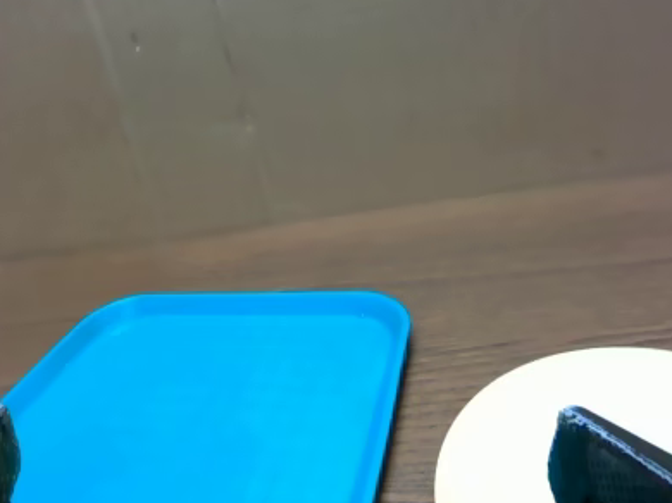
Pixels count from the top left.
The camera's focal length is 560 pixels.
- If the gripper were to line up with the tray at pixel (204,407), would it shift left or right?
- I'm going with left.
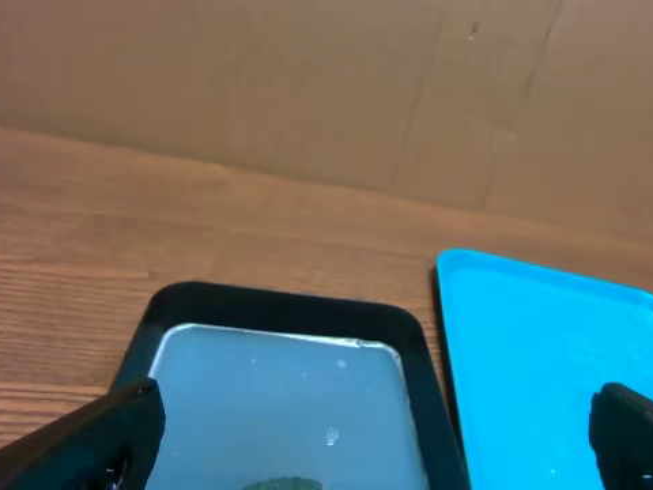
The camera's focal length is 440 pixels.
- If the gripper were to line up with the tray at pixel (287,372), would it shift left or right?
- I'm going with left.
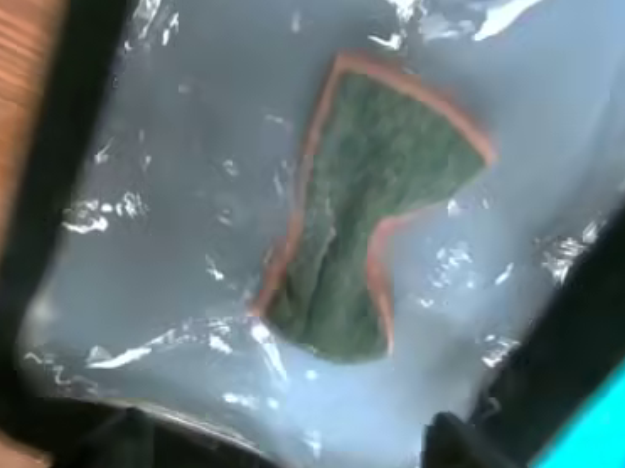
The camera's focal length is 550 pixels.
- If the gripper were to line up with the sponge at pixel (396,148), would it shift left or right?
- I'm going with right.
